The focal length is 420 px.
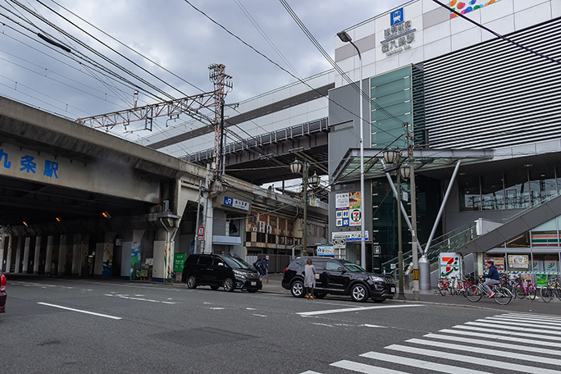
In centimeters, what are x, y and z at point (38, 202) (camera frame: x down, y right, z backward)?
(111, -1672, -2936)

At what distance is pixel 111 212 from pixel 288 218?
20912mm

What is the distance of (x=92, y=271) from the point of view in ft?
127

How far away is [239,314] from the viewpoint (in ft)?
36.7

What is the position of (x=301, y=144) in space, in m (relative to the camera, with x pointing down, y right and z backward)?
(-4.34, 2.15, -43.56)

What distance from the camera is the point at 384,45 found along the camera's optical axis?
3509 cm

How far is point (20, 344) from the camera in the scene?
7051 mm

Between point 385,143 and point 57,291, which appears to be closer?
point 57,291

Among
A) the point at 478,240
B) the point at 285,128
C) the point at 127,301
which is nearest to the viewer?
the point at 127,301

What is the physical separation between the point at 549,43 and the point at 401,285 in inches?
744

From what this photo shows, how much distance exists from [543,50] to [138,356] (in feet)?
95.6

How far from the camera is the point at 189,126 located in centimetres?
6366

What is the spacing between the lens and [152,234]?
33031 mm

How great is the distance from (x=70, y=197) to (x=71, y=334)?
21732 mm

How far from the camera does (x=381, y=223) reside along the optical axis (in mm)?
31812

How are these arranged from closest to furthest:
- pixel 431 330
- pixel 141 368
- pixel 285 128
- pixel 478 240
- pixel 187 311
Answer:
pixel 141 368 < pixel 431 330 < pixel 187 311 < pixel 478 240 < pixel 285 128

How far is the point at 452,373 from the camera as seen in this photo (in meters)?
5.56

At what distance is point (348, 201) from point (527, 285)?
15.5 meters

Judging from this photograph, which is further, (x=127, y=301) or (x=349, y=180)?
(x=349, y=180)

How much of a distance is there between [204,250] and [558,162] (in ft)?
79.2

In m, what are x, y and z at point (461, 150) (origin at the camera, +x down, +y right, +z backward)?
(-2.27, 11.25, -26.39)

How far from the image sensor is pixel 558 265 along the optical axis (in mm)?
21938

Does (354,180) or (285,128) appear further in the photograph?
(285,128)
